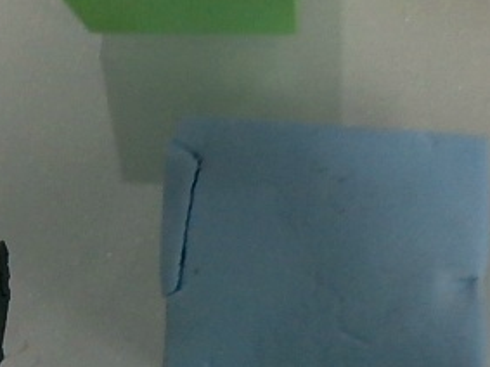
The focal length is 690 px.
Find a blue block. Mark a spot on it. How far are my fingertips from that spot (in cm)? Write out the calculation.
Where the fingertips would meet: pixel (264, 260), depth: about 10.0 cm
Blue block: pixel (322, 257), depth: about 11.9 cm
Forward = object depth - fingertip depth = 11.9 - 10.0 = 1.9 cm
Right of the fingertips: about 1.2 cm
Down from the fingertips: about 0.4 cm
Distance = sqrt(forward^2 + right^2 + down^2) = sqrt(1.9^2 + 1.2^2 + 0.4^2) = 2.3 cm
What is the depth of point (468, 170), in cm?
12.0
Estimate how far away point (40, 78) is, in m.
0.21
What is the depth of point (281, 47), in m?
0.21
